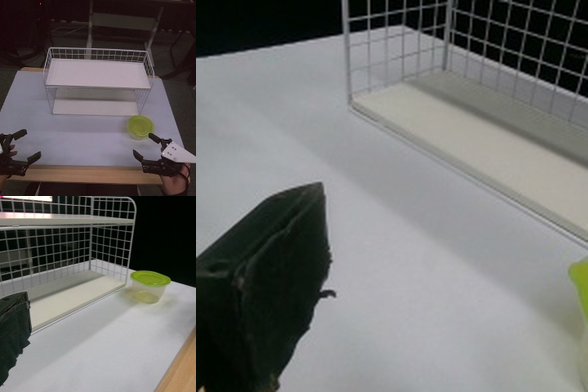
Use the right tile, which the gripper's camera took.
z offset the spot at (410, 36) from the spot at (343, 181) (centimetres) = 32.5
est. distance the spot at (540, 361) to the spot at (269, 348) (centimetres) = 21.2
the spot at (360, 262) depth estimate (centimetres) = 30.5
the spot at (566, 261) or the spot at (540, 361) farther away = spot at (566, 261)
